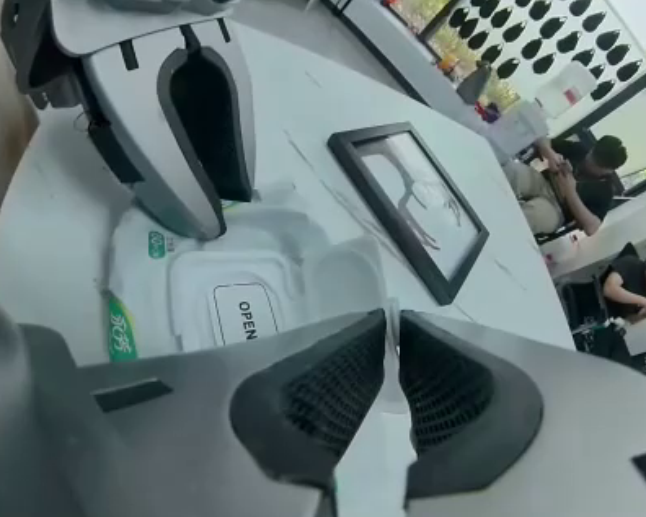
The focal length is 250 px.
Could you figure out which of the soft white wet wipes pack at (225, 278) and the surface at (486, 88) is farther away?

The surface at (486, 88) is farther.

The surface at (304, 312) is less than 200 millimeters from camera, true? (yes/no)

Yes.

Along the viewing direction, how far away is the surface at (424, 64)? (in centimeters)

About 162.3 centimeters from the camera.

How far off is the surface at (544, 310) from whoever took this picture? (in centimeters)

Approximately 31.9 centimeters.

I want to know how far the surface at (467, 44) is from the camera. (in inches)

Depth: 56.9 inches.

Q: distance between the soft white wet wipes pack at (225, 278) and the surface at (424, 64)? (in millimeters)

Around 2460 millimeters.

